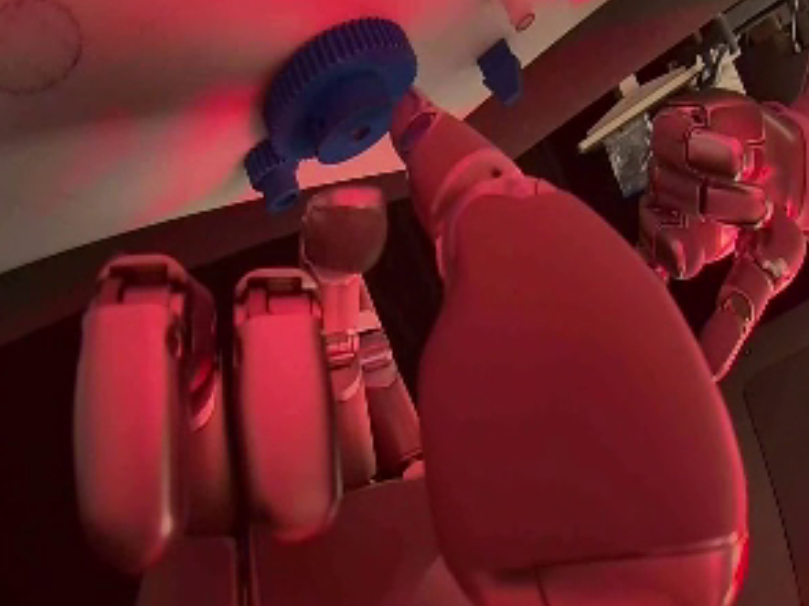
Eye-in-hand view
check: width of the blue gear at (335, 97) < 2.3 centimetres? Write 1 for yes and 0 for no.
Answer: 0
